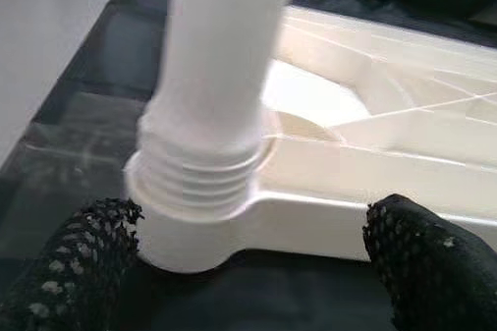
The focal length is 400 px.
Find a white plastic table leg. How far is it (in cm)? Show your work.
Pixel: (191, 173)
Edge pixels: (154, 96), (263, 117)
Apparent size = √((263 − 154)² + (117 − 96)²) = 111 px
Physical size ≈ 3.9 cm
Distance = focal length × physical size / apparent size = 400 × 3.9 / 111 = 14.1 cm
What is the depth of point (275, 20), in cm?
12.1
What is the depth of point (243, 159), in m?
0.147
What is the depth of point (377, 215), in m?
0.094
